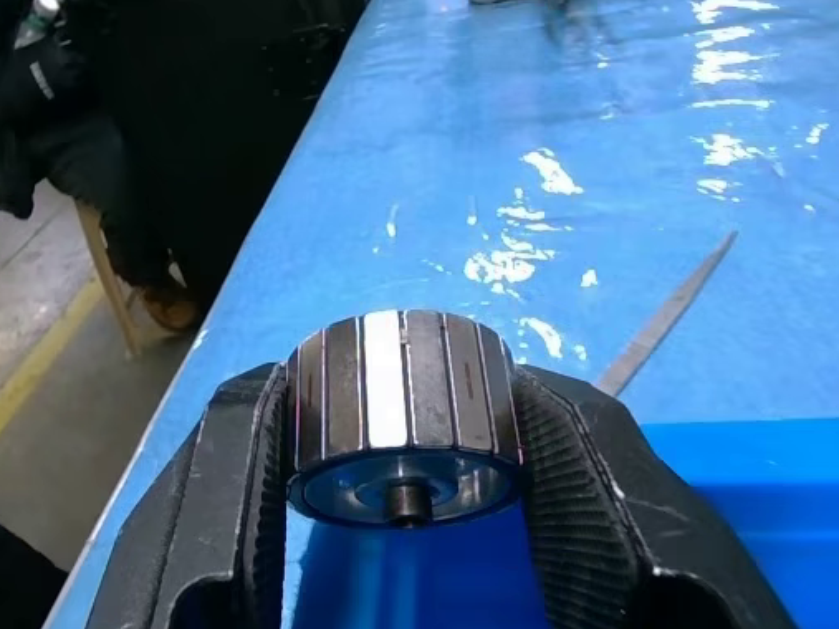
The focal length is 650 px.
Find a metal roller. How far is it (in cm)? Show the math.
Position in the image: (404, 442)
Edges: (290, 419), (515, 419)
Span in pixels = 515 - 290 = 225 px
Real span: about 3.1 cm
Distance from the camera = focal length * real span / span in pixels = 650 * 3.1 / 225 = 9.0 cm
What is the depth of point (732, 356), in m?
0.184
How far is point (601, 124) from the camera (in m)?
0.318
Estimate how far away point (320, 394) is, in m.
0.092
